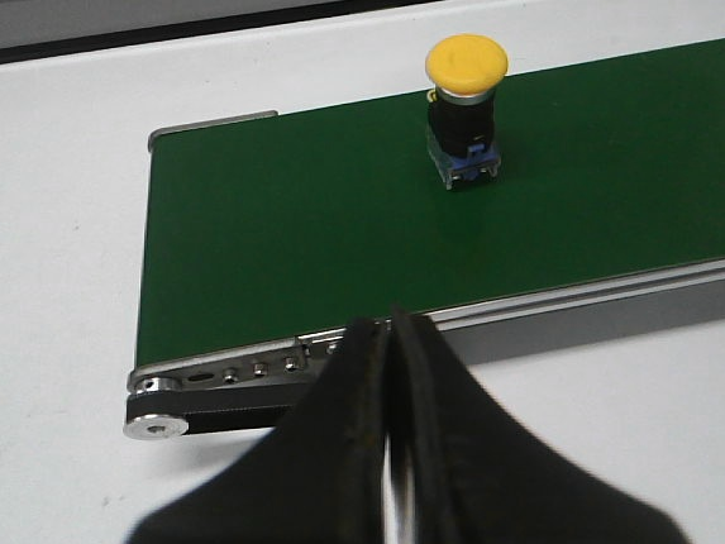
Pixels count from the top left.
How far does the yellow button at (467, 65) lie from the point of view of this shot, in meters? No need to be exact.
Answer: 0.28 meters
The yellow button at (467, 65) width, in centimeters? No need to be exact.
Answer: 4 centimeters
